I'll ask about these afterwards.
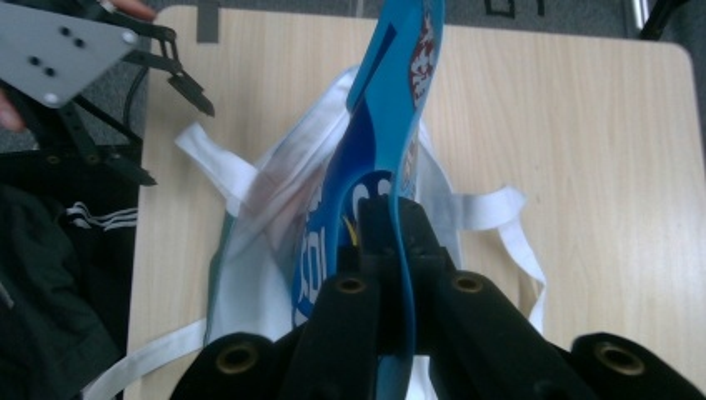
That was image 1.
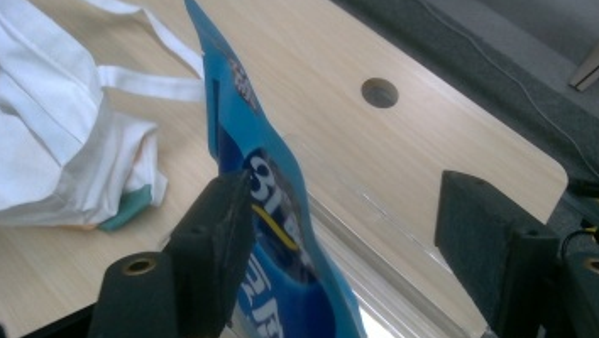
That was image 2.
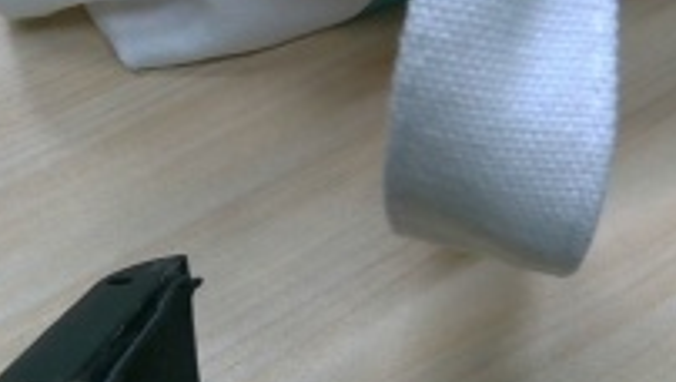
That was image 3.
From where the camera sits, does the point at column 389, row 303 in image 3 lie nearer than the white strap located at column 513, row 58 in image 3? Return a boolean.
False

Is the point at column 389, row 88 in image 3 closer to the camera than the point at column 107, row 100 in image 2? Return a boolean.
True

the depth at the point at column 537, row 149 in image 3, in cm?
7.1 cm.

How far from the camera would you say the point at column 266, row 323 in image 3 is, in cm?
13.4 cm.

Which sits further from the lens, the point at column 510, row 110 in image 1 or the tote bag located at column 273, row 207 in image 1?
The point at column 510, row 110 in image 1.

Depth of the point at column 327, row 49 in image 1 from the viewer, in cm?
35.7 cm.

